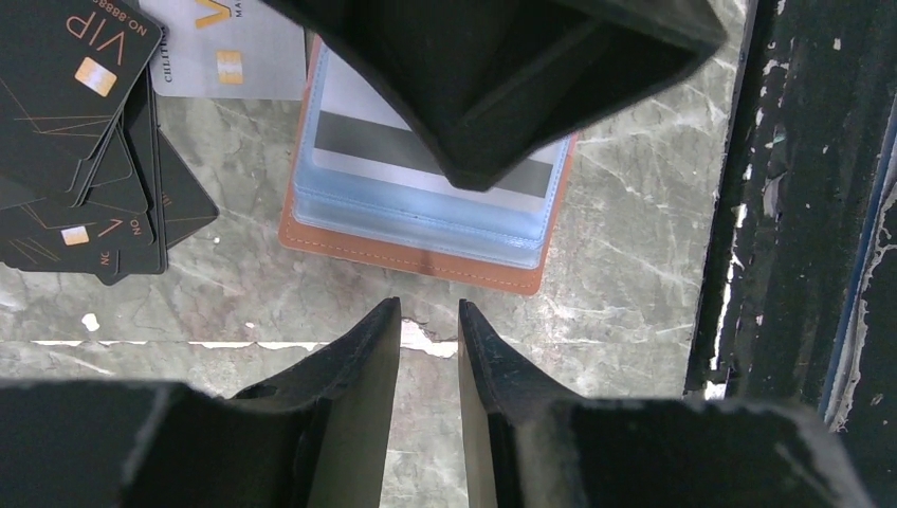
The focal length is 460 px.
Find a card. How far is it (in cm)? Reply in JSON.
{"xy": [232, 50], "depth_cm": 16.2}
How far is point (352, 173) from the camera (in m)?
0.159
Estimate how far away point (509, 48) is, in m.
0.086
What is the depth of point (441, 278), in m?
0.180
